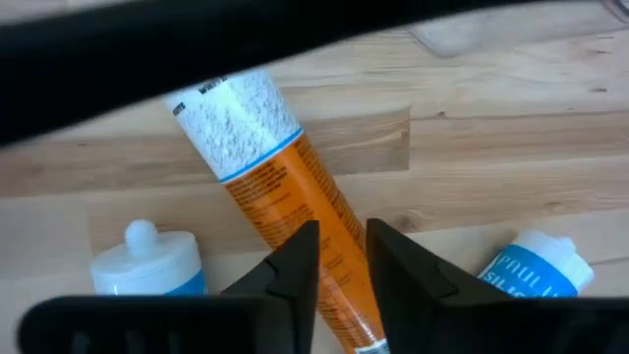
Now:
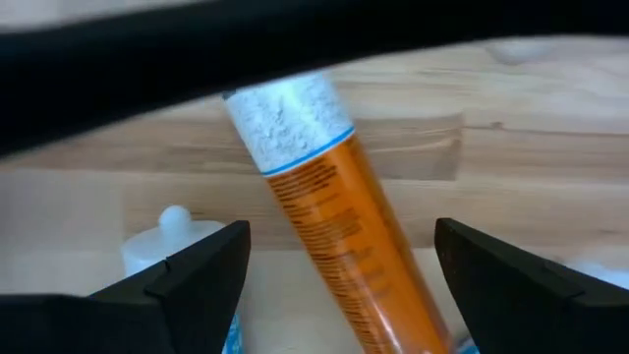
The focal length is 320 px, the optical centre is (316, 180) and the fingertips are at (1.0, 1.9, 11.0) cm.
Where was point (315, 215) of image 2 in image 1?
[271, 214]
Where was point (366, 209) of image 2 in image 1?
[318, 205]
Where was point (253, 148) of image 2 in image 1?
[207, 158]
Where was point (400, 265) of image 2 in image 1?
[357, 252]
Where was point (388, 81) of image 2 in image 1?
[335, 82]
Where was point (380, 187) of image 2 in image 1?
[333, 182]
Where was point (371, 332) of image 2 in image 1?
[339, 319]
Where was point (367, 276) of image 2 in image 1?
[328, 266]
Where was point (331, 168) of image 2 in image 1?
[281, 169]
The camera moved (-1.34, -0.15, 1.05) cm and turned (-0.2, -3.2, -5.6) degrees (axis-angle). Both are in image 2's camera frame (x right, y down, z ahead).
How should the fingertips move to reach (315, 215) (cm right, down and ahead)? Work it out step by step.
In image 1: (271, 214)
Lens distortion: small
Without the rotation = (271, 214) rotated by (0.2, 3.2, 5.6) degrees = (286, 209)
Shift in x = 286 - 315 = -29 px
Pixels from centre = 286 - 316 = -30 px
Depth = (focal length * move right - pixels from centre * move ahead) / shift = (320 * (-1.34) - (-30) * 1.05) / (-29) = (-428.8 - (-31.5)) / (-29) = -397.3 / (-29) = 13.7 cm
Right of the camera = (x - centre x) * depth / focal length = (315 - 316) * 13.7 / 320 = 0.0 cm
Down from the camera = (y - centre y) * depth / focal length = (215 - 180) * 13.7 / 320 = 1.5 cm
From the fingertips = (right, down, depth) - fingertips = (0.0, 1.5, 13.7) - (1.0, 1.9, 11.0) = (-1.0, -0.4, 2.7) cm
Would closing now pinch that exact spot? no
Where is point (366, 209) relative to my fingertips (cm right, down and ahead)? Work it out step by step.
In image 1: (318, 205)
Lens distortion: small
Without the rotation = (318, 205) rotated by (0.2, 3.2, 5.6) degrees = (333, 205)
Shift in x = 333 - 366 = -33 px
Pixels from centre = 333 - 316 = 17 px
Depth = (focal length * move right - pixels from centre * move ahead) / shift = (320 * (-1.34) - 17 * 1.05) / (-33) = (-428.8 - 17.85) / (-33) = -446.65 / (-33) = 13.5 cm
Right of the camera = (x - centre x) * depth / focal length = (366 - 316) * 13.5 / 320 = 2.1 cm
Down from the camera = (y - centre y) * depth / focal length = (209 - 180) * 13.5 / 320 = 1.2 cm
From the fingertips = (right, down, depth) - fingertips = (2.1, 1.2, 13.5) - (1.0, 1.9, 11.0) = (1.1, -0.7, 2.5) cm
Would closing now pinch that exact spot? no
